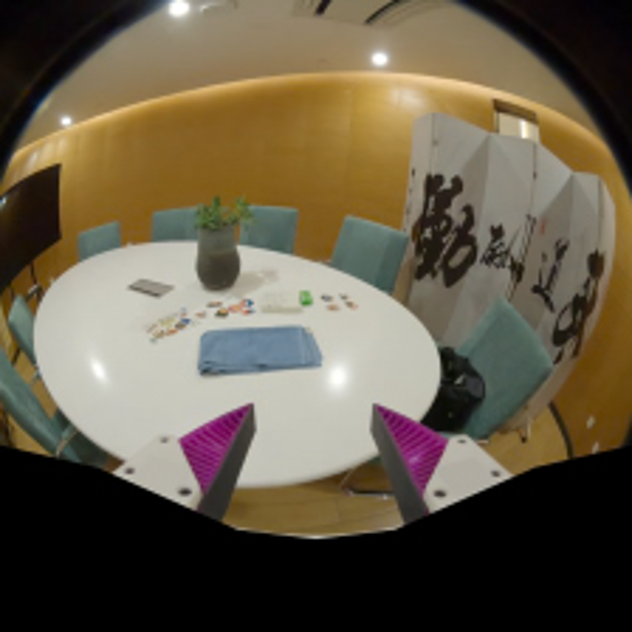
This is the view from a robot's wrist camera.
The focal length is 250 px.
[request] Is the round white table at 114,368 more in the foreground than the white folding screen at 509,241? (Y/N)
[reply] Y
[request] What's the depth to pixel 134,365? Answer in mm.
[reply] 602 mm
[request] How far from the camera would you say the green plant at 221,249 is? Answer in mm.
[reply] 942 mm
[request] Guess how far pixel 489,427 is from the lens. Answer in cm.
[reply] 65.9 cm
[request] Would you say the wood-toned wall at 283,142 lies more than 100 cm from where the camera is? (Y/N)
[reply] Y
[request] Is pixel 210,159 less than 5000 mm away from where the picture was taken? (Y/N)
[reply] Y
